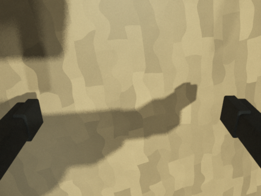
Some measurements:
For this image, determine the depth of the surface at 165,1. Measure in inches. ~5.7in
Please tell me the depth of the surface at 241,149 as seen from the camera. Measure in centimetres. ~21.6cm
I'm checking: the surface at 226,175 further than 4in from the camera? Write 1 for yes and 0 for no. 1
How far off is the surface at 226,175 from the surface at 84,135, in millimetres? ~152mm
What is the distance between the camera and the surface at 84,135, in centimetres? ~17.1cm
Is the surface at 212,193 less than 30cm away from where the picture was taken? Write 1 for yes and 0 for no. 1
